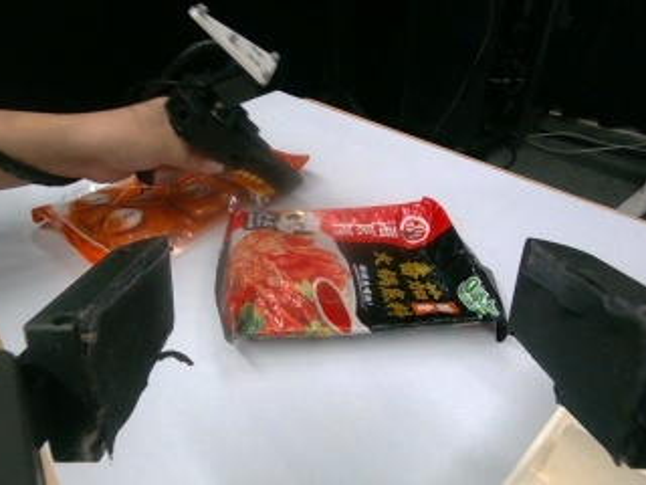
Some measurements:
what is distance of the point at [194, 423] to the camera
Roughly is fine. Maybe 272 mm.
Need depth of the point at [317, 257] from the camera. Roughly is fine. It's 347 mm away.
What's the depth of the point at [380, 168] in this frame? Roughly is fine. Looks like 525 mm.
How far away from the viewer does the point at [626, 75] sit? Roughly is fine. Somewhere near 1884 mm.
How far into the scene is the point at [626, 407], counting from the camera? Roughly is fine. Roughly 70 mm from the viewpoint.
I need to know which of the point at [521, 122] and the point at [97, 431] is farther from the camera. It would be the point at [521, 122].
